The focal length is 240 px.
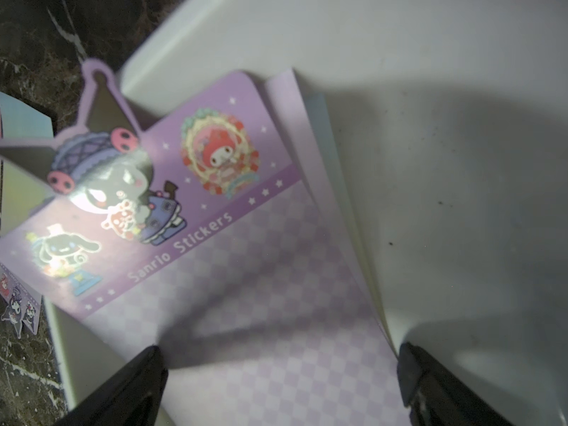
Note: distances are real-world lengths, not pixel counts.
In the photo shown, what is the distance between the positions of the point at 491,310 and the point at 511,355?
0.051ft

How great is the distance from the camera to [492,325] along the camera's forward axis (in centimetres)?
8.6

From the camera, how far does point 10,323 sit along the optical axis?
0.262 m

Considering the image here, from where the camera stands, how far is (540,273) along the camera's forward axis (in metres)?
0.080

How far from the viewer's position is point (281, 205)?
0.082 m

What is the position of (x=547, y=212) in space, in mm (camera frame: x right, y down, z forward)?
(85, 0, 78)

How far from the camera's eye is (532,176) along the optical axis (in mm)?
79

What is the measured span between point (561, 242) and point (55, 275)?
6.53 inches

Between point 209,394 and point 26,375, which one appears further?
point 26,375

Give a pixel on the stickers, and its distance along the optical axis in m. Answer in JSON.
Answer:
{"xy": [238, 281], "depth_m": 0.089}

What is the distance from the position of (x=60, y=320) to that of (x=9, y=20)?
0.292 metres

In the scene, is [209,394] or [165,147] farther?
[209,394]

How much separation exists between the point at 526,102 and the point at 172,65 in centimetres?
10.4

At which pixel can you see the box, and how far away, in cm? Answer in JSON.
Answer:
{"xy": [477, 176], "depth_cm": 8.4}

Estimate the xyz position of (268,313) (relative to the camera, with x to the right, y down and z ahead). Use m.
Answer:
(-0.006, 0.037, 0.093)

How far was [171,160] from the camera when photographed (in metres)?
0.073

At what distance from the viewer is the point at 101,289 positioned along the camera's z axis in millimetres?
82

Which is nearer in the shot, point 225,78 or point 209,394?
point 225,78

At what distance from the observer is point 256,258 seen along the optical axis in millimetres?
88
